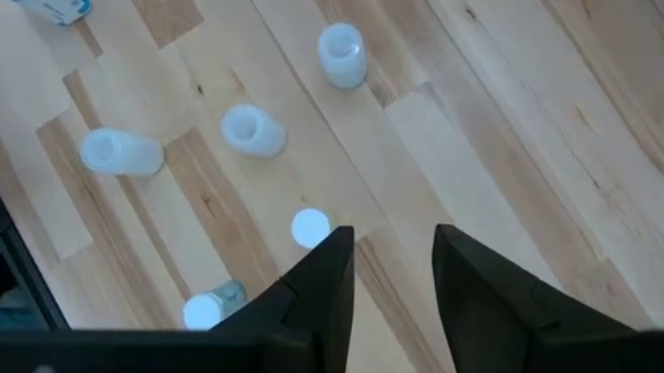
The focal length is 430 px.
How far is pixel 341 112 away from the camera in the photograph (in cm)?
35.4

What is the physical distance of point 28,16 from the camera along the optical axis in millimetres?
391

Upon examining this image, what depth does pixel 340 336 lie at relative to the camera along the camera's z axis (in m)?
0.081

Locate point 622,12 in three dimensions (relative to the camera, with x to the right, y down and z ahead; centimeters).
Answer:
(23.4, -14.0, 33.0)

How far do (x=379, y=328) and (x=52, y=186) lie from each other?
11.96 inches

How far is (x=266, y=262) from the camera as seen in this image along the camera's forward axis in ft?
1.175

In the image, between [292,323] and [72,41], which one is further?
[72,41]

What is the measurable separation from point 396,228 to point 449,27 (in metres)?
0.171

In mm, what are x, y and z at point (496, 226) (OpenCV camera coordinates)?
(131, 32, 337)

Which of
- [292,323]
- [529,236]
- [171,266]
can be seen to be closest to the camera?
[292,323]

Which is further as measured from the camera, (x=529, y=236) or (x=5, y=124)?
(x=5, y=124)

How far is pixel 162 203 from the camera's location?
1.214 ft

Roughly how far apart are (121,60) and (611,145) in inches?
16.32

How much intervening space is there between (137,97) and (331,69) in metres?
0.180

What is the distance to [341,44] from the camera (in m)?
0.299

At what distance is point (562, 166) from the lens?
1.091ft

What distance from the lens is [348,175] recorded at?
0.352 m

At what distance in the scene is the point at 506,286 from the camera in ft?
0.231

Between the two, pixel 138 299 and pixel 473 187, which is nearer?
pixel 473 187

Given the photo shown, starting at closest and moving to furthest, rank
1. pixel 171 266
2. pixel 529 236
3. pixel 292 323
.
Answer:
1. pixel 292 323
2. pixel 529 236
3. pixel 171 266

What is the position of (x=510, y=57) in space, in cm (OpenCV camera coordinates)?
(14.5, -10.5, 34.0)

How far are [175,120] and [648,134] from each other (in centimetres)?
38.6

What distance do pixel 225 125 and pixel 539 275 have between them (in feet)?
0.868
